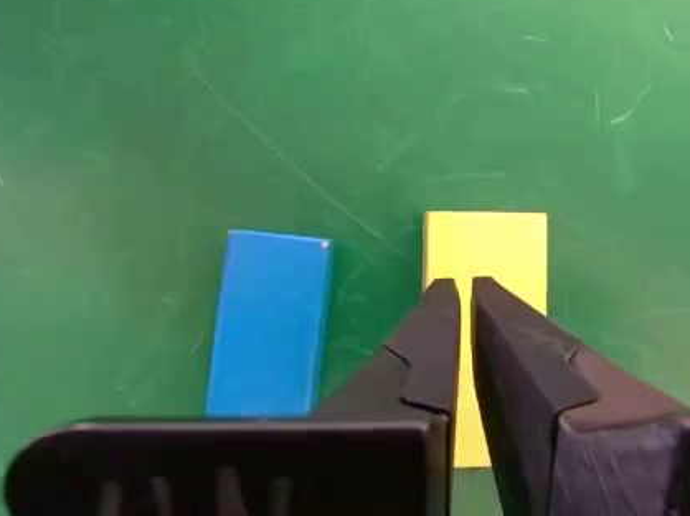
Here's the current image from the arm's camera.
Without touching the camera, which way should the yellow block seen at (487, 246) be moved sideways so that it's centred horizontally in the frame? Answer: Left
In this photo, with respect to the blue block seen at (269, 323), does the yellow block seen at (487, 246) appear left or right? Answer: Right
